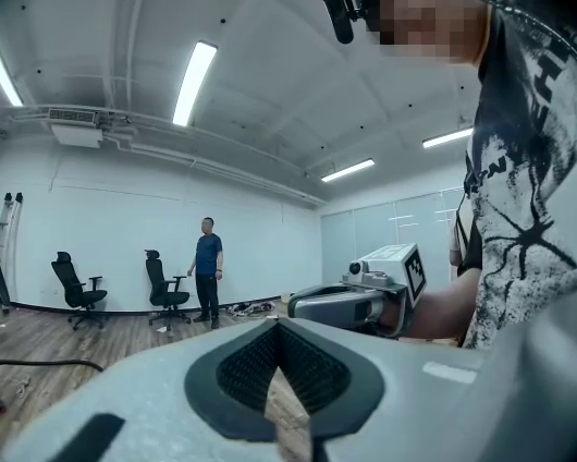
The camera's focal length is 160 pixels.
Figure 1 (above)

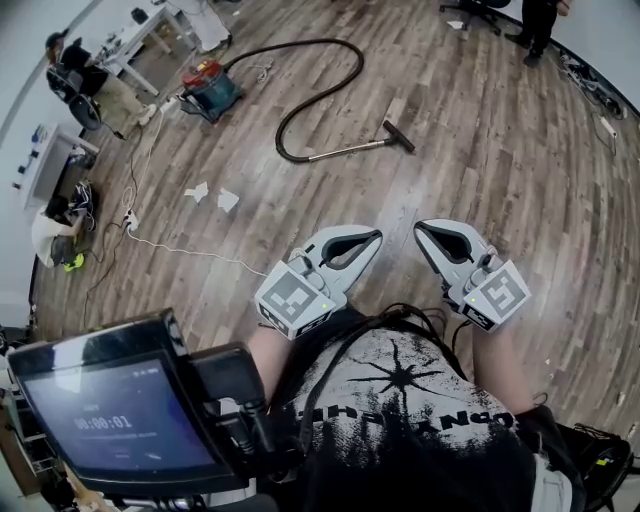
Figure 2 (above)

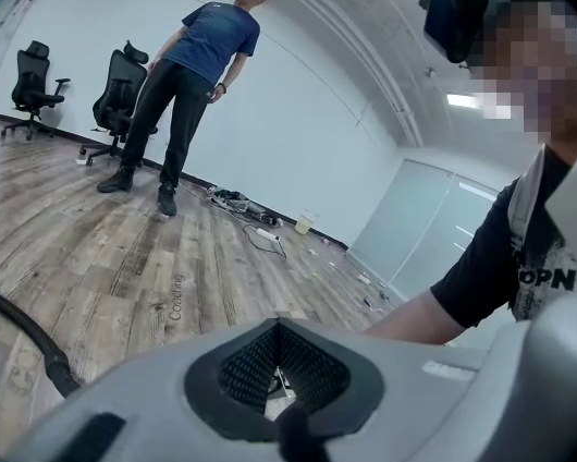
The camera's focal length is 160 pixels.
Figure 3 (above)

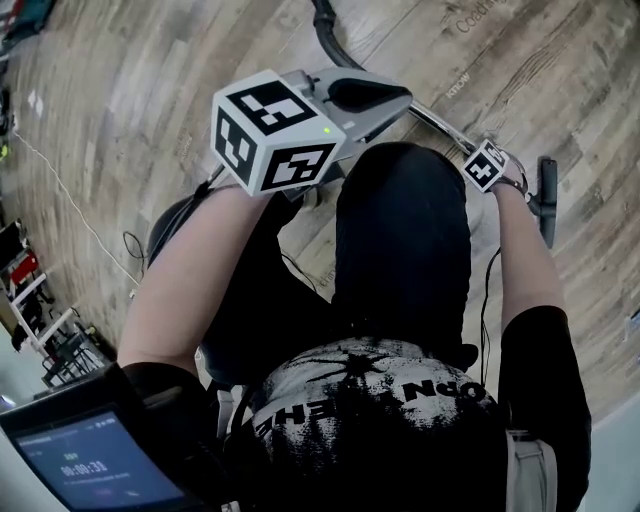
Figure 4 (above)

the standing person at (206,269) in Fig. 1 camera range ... 2.24 m
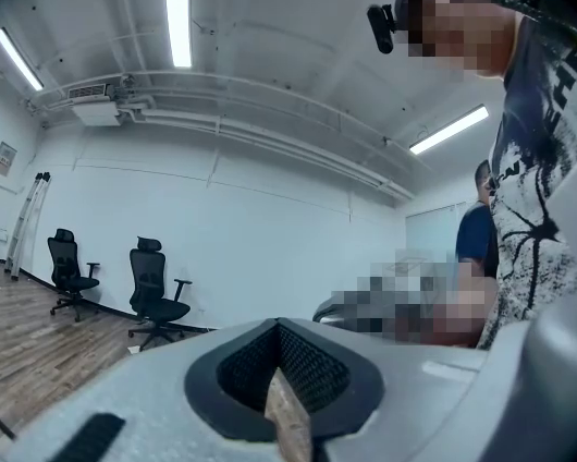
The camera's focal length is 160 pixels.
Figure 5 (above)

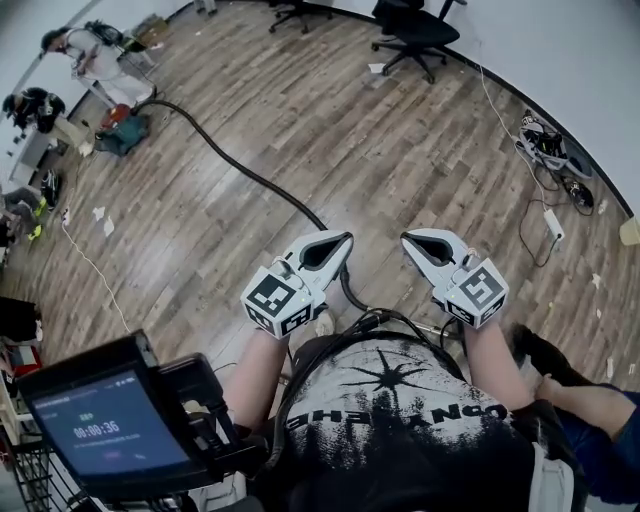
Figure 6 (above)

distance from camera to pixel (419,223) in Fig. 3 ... 2.39 m
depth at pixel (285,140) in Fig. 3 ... 2.10 m
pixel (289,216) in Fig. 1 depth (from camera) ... 4.54 m
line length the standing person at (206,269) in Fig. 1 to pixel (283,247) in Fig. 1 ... 2.31 m
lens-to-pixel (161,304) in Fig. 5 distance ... 1.39 m
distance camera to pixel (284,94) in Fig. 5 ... 2.24 m
